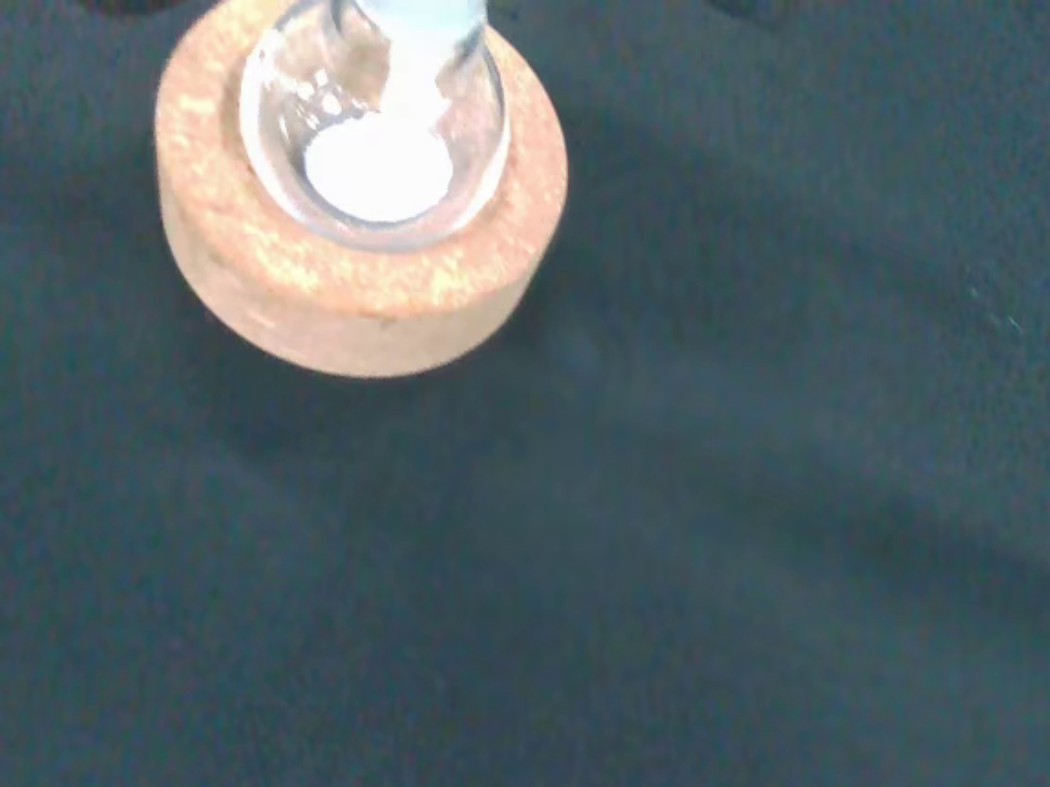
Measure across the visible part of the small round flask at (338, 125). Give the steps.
Real span: about 4.9 cm
Opposite edges: (241, 125), (508, 125)
Span in pixels = 508 - 241 = 267 px
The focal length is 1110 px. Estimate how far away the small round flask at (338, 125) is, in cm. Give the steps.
Depth = focal length * real span / span in pixels = 1110 * 4.9 / 267 = 20.4 cm
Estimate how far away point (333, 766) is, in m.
0.201
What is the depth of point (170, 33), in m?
0.242
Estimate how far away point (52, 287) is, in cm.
21.5
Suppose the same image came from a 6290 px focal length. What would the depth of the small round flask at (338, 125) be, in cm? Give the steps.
Depth = focal length * real span / span in pixels = 6290 * 4.9 / 267 = 115.4 cm
